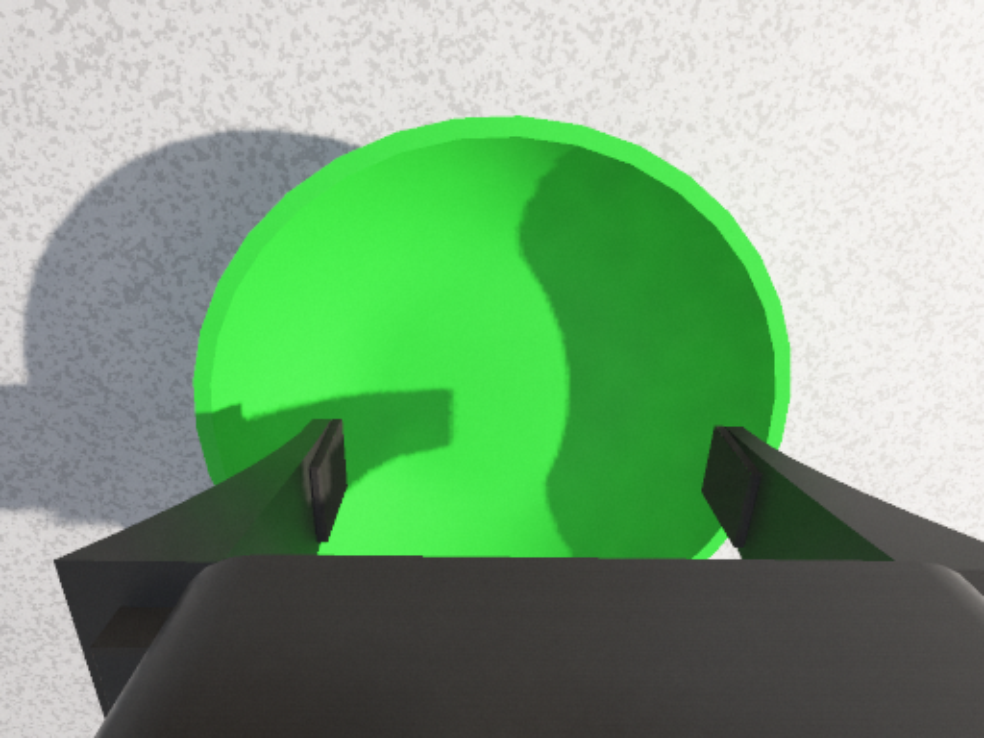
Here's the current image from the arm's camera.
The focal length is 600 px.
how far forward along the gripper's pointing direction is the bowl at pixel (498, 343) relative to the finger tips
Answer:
about 29 millimetres
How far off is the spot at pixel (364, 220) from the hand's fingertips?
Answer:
about 52 millimetres
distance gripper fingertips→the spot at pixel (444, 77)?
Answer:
about 72 millimetres
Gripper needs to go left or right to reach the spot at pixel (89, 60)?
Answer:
left
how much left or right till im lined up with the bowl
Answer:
4 millimetres to the left
